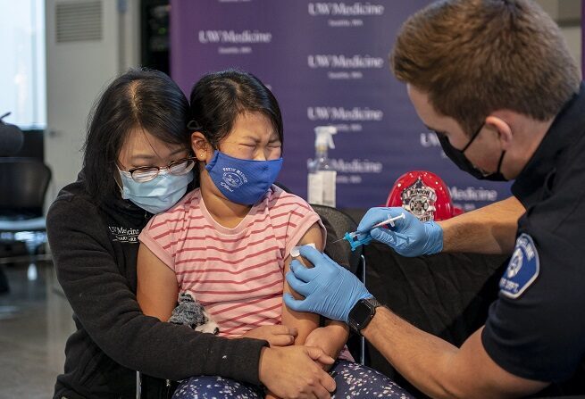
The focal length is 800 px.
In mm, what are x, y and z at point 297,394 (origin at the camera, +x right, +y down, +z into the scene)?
(11, 402, 1662)

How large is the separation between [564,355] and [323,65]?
11.6ft

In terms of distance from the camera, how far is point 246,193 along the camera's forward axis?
186cm

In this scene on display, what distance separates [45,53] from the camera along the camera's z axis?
6570 mm

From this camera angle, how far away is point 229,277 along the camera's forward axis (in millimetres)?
1858

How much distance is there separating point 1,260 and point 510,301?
5.92 m

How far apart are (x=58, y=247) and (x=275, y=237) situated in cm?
50

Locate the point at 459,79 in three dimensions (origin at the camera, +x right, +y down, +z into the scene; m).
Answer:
(0.29, -0.21, 1.41)

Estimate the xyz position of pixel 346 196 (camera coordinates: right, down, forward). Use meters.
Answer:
(0.32, -0.02, 4.81)

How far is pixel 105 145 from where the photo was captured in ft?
6.07

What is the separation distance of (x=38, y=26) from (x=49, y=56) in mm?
1202

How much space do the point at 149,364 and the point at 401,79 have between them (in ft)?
2.64

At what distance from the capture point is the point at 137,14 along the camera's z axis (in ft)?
20.8

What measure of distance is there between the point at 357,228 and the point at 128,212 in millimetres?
561

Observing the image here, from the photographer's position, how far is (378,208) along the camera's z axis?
2014mm

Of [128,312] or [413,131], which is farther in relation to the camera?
[413,131]

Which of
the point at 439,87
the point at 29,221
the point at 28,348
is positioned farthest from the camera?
the point at 29,221

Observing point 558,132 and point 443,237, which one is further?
point 443,237

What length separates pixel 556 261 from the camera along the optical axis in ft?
4.34

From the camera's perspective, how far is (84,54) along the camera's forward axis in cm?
634

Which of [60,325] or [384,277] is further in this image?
[60,325]

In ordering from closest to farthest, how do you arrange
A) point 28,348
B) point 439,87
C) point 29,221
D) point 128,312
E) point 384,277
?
point 439,87 → point 128,312 → point 384,277 → point 28,348 → point 29,221

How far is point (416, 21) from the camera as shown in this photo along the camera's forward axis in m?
1.46
